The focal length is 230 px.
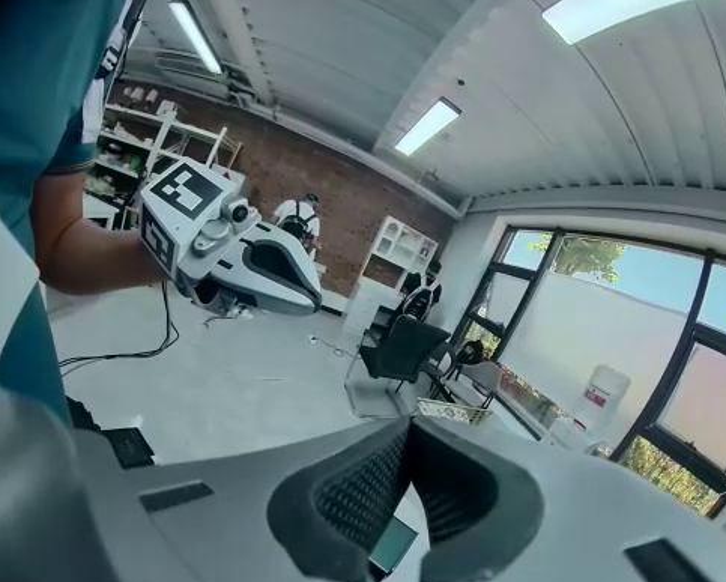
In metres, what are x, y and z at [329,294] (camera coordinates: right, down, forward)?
(-0.629, 0.056, 4.354)

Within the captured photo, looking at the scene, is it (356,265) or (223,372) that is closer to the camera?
(223,372)

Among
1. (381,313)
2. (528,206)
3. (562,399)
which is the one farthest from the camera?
(381,313)

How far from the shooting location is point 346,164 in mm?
3894

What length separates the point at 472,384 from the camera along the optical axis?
2.48 metres

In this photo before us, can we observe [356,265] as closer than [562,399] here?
No

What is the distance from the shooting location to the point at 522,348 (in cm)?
235.5

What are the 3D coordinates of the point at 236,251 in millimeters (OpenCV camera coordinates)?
(-126, -38, 218)

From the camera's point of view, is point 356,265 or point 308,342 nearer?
point 308,342

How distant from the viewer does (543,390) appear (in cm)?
189.2

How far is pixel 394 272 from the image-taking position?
4344mm

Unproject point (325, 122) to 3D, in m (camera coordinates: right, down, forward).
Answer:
(-0.752, -2.887, 3.492)

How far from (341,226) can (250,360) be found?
2808mm

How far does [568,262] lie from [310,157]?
14.382 ft

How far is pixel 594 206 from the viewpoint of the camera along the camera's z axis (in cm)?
158.2

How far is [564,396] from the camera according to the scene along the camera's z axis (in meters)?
1.64

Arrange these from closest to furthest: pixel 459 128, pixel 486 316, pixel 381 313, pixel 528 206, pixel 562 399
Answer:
pixel 562 399, pixel 459 128, pixel 528 206, pixel 486 316, pixel 381 313

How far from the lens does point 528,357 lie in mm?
2230

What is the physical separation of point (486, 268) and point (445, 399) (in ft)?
7.26

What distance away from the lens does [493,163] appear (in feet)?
8.11

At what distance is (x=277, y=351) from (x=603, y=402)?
9.988 ft

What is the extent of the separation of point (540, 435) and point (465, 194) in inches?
162.54

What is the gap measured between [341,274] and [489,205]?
9.638 feet
